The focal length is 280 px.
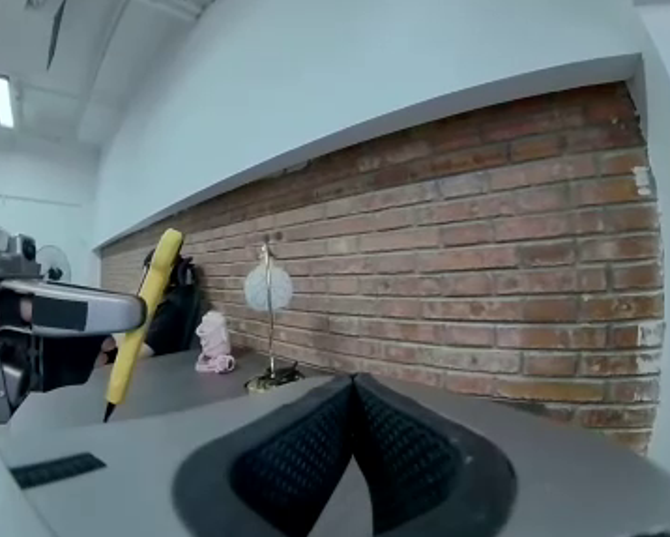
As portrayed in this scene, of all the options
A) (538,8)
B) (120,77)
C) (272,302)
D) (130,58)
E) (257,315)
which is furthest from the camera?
(120,77)

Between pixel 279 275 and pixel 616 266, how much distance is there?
2.571 ft

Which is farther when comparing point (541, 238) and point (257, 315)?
point (257, 315)

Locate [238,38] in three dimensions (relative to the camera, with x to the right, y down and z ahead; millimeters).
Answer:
(-463, -1031, 1014)

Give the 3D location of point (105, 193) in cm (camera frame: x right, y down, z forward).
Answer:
(-280.7, -83.5, 286.6)

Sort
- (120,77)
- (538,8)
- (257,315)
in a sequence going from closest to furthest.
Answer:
(538,8)
(257,315)
(120,77)

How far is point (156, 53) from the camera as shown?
6.532 ft

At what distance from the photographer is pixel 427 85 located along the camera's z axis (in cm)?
50.7

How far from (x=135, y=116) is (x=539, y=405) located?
330.2 cm

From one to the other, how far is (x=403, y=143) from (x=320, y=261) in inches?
16.89

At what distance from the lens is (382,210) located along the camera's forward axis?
0.739 meters

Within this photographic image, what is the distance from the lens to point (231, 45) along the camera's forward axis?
1051mm

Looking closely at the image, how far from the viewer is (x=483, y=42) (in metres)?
0.422

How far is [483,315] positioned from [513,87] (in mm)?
496

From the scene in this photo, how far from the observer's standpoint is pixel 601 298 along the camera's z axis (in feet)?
1.398

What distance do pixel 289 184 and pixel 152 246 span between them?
1502 mm

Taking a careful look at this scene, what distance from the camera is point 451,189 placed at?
619mm

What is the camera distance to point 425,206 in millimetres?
664

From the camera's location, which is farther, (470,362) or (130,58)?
(130,58)

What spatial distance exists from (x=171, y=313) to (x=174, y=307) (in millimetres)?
32

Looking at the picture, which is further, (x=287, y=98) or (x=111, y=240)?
(x=111, y=240)

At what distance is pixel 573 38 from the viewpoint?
1.028ft

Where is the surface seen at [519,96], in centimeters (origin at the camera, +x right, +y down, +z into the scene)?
(38.6, -35.7, 45.3)
